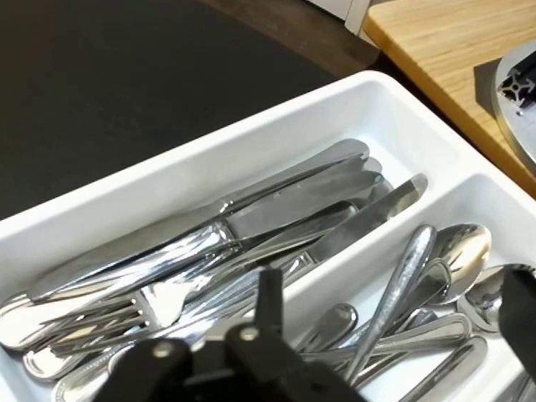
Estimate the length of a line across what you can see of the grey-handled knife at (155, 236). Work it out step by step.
Actual size ≈ 22.0 cm
Edge pixels: (27, 291), (367, 146)
Size in pixels = √((367 - 27)² + (291 - 146)²) = 370 px
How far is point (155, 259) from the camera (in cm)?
26.7
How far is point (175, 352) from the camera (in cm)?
11.3
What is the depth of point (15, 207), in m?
0.28
